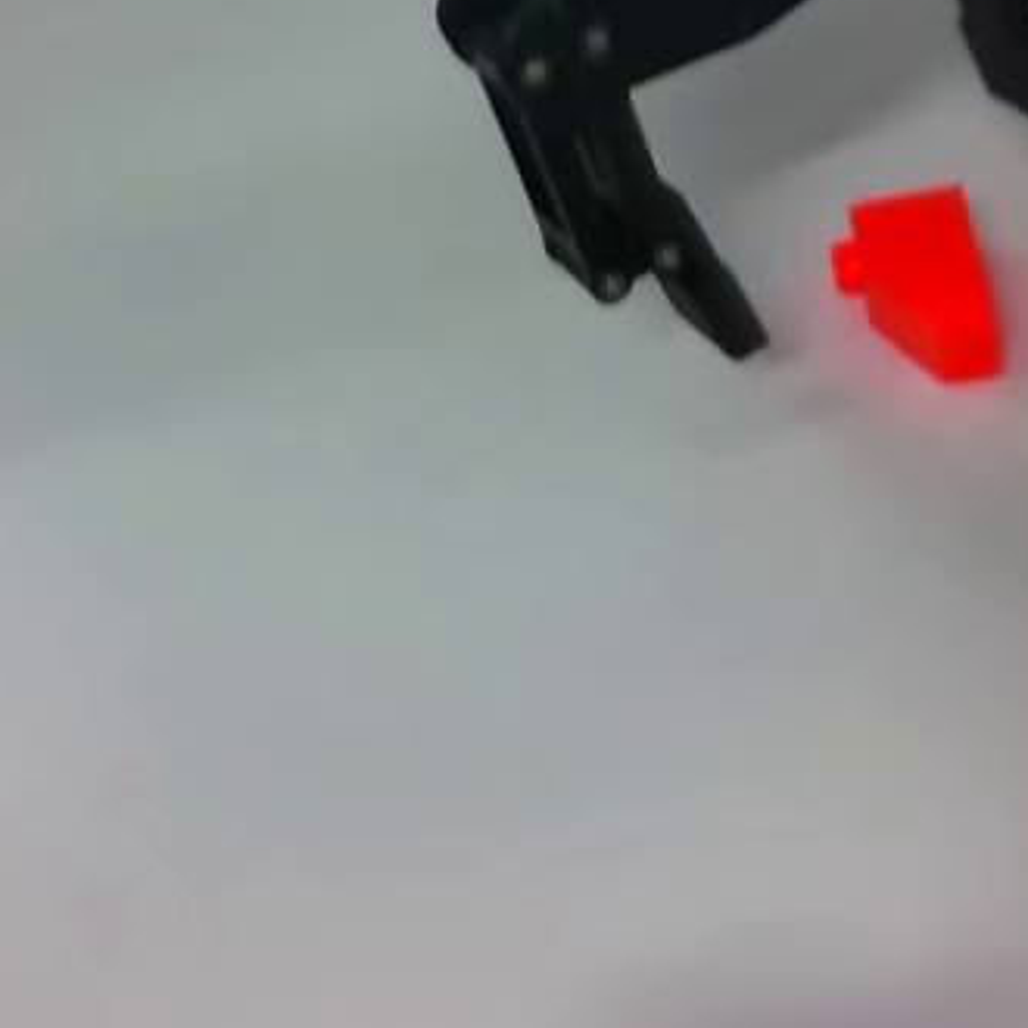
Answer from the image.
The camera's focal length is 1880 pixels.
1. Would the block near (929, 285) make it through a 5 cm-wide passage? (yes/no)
yes
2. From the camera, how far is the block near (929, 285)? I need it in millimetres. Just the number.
310
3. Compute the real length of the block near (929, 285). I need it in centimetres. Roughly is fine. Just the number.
3
